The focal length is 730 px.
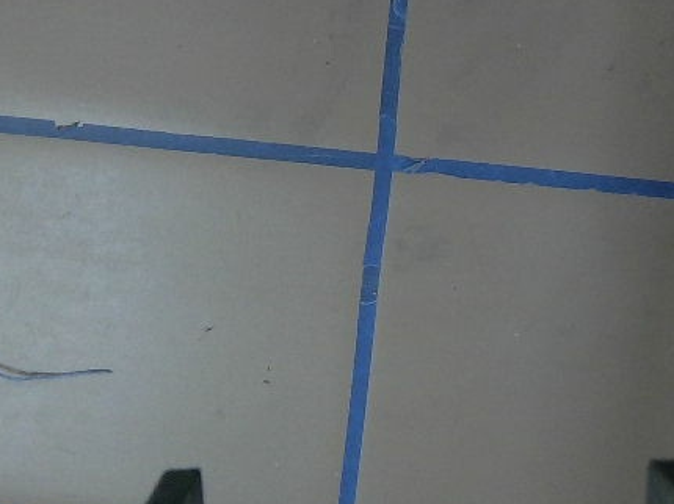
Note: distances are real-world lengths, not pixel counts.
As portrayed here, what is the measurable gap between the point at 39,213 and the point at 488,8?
0.285 metres

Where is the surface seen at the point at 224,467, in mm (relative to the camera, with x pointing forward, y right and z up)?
(458, -69, -132)

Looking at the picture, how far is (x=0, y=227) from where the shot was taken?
0.436 metres

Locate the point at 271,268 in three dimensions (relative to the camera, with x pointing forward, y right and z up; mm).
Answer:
(436, -38, -10)

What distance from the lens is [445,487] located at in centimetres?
45.7

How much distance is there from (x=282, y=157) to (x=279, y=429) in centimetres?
16.7

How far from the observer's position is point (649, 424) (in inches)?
17.56

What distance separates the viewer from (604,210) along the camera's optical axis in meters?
0.424

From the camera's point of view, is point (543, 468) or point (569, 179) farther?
point (543, 468)

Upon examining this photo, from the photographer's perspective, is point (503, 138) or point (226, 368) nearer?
point (503, 138)

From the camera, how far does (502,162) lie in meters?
0.420

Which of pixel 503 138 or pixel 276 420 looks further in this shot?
pixel 276 420

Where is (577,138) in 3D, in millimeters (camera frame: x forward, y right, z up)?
(417, 140, 66)

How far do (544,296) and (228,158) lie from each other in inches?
8.05

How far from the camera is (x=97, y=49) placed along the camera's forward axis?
1.363 ft

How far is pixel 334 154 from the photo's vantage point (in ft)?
1.386

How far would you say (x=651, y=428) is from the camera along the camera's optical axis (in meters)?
0.446

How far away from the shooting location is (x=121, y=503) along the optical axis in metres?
0.464

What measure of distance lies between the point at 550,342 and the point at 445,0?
0.692 feet

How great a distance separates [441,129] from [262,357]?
0.173m

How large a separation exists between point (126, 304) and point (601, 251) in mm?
284
